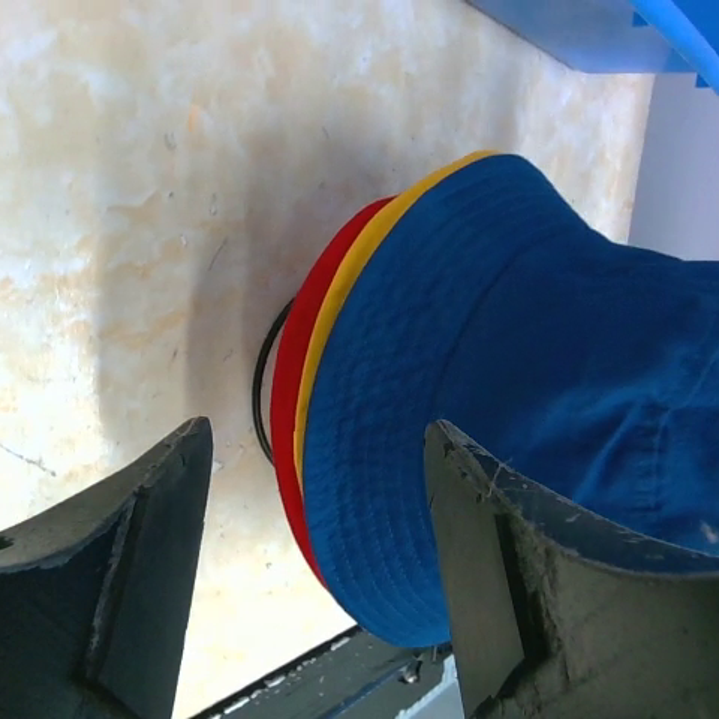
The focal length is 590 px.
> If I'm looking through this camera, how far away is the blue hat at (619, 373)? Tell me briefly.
Estimated at 193 mm.
